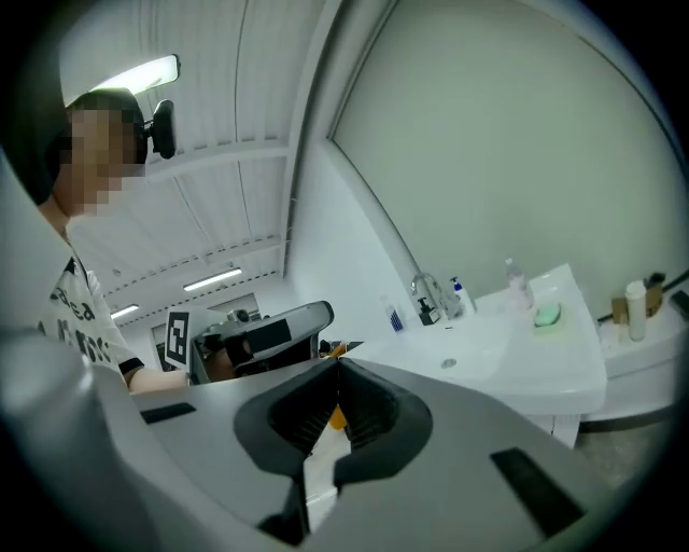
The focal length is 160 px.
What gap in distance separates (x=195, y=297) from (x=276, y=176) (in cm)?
410.9

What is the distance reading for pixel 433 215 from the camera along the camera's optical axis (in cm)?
82.1

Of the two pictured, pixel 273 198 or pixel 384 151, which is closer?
pixel 384 151

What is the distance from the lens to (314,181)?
4.890 ft

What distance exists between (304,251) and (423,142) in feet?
6.87

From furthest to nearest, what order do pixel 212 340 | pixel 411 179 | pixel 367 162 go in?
1. pixel 367 162
2. pixel 411 179
3. pixel 212 340

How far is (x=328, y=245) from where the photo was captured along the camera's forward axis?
5.442ft

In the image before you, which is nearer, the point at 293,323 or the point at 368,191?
the point at 293,323

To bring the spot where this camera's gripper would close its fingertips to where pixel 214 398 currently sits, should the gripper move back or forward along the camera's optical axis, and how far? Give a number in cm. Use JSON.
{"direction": "back", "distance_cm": 5.4}

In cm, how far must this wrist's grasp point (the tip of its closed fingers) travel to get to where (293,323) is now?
4.7

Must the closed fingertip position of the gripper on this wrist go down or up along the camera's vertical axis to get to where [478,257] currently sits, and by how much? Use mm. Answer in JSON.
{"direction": "up", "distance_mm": 163}

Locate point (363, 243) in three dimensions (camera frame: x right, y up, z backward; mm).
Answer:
(154, 260, -1162)

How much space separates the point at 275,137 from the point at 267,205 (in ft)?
3.46

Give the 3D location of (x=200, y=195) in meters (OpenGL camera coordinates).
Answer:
(-1.704, 1.002, -1.464)

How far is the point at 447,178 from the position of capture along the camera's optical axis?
674 mm

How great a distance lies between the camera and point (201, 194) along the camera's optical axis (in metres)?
1.46

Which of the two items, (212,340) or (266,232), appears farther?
(266,232)

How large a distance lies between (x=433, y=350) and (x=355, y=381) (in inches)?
28.21

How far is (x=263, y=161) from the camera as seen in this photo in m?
1.52

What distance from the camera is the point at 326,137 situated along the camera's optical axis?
1.29 meters

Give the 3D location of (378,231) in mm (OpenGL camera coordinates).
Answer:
(239, 315, -1039)

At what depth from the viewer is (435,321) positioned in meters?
0.72

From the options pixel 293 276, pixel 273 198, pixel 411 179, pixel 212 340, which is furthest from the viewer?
pixel 293 276

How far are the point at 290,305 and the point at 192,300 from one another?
9.499ft

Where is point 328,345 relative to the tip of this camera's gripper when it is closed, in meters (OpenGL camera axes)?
(-0.158, -0.770, -1.813)

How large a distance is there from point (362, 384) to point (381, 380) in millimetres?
13

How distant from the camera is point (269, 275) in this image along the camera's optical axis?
4607 millimetres
